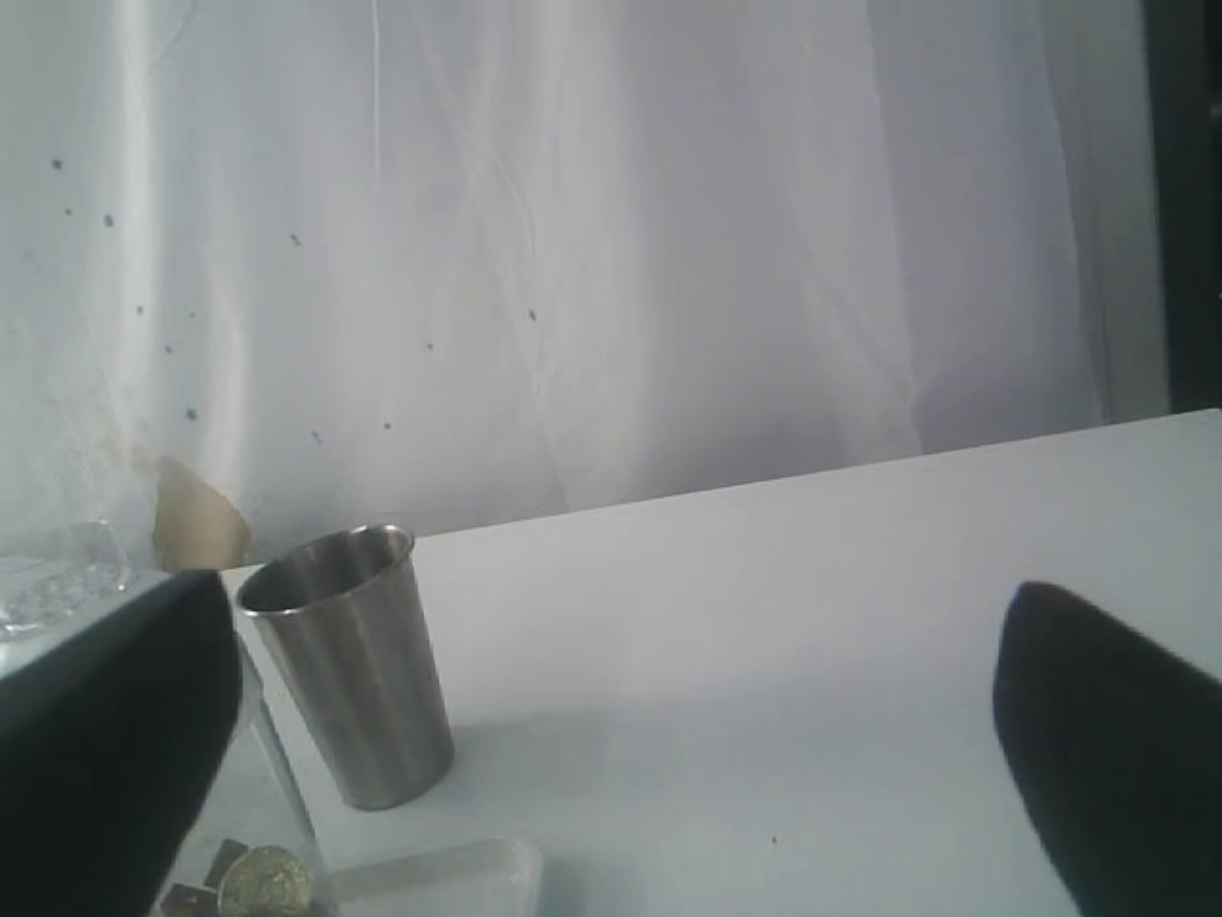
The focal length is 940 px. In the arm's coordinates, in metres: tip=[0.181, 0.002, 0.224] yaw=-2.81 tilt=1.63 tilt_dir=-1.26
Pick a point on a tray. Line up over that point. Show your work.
Tray: at (489, 877)
Where the gripper would land: below the image
Gap right in the image ≈ -0.117 m
Gap up in the image ≈ 0.242 m
Image right, in the arm's axes = (cos(yaw), sin(yaw)) = (cos(-2.81), sin(-2.81)) = (-0.946, -0.326)
Image up, in the arm's axes = (-sin(yaw), cos(yaw)) = (0.326, -0.946)
Move = gap right × image right + gap up × image up = -0.117 × (-0.946, -0.326) + 0.242 × (0.326, -0.946) = (0.190, -0.191) m
Target = tip + move = (0.181, 0.002) + (0.190, -0.191) = (0.371, -0.189) m
Distance to move = √(0.190² + (-0.191)²) = 0.269 m
Lined up to begin with (within 0.02 m)? 0.269 ≥ 0.02, so no
